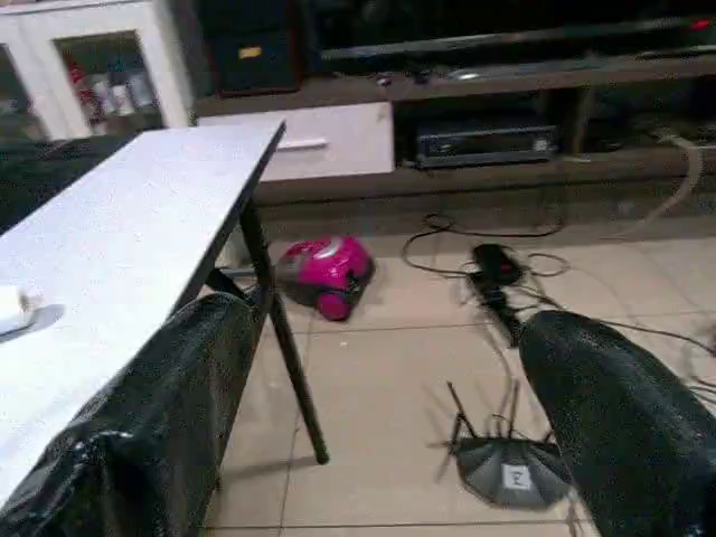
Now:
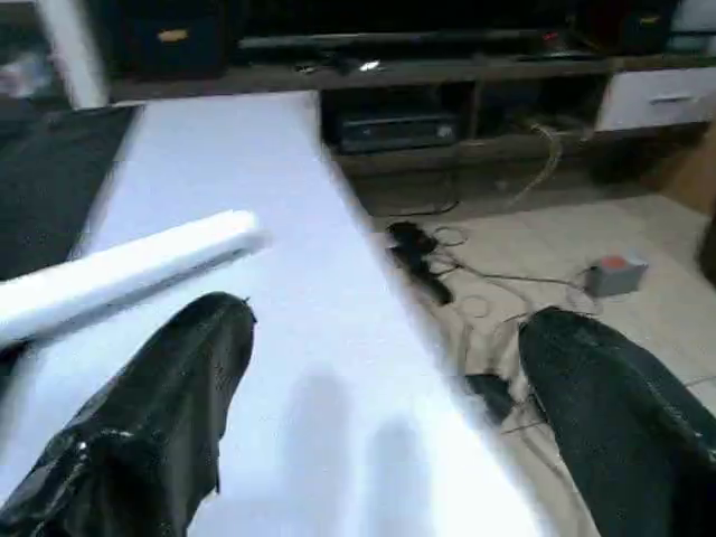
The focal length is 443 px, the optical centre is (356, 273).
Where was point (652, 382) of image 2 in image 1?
on the gripper
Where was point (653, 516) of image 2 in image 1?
on the gripper
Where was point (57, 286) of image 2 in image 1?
out of view
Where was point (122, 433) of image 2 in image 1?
on the gripper
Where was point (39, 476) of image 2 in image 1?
on the gripper
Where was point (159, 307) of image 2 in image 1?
out of view
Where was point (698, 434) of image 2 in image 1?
on the gripper
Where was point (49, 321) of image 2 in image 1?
out of view
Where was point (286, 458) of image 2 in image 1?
out of view
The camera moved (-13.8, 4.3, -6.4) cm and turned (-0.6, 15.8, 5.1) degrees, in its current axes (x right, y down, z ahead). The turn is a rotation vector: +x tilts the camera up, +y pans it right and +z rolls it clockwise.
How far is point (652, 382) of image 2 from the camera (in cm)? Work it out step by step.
Match in image 1: it moves with the camera, so can't triangulate
Depth ~ 7.0 cm
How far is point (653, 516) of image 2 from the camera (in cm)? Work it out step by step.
Match in image 1: it moves with the camera, so can't triangulate
Depth ~ 6.5 cm
